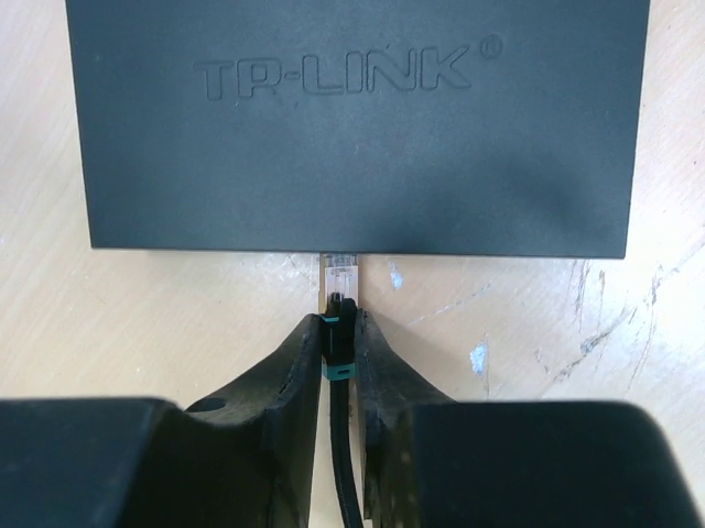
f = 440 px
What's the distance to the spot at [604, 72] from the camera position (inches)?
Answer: The distance from the camera to the spot at [604, 72] is 4 inches.
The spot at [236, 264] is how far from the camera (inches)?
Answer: From where the picture was taken, the spot at [236, 264] is about 6 inches away.
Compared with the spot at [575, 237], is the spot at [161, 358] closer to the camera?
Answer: no
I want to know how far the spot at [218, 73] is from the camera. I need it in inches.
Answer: From where the picture was taken, the spot at [218, 73] is about 5 inches away.
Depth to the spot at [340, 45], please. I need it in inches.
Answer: The spot at [340, 45] has a depth from the camera of 5 inches.
